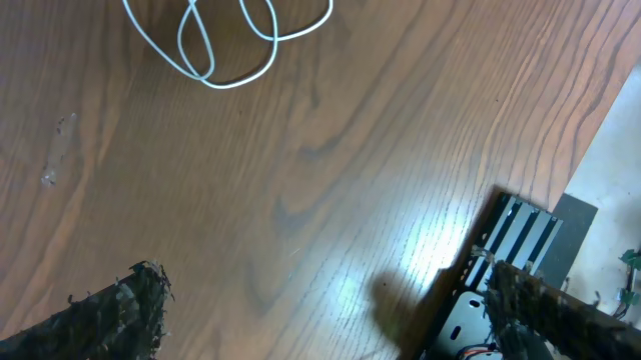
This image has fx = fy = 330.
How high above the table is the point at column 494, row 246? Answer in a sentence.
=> It's 0.016 m up.
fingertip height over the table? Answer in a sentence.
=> The tips are 0.244 m up.
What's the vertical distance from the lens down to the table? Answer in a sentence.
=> The camera is at 0.335 m.
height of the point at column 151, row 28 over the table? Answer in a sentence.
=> It's 0.000 m up.
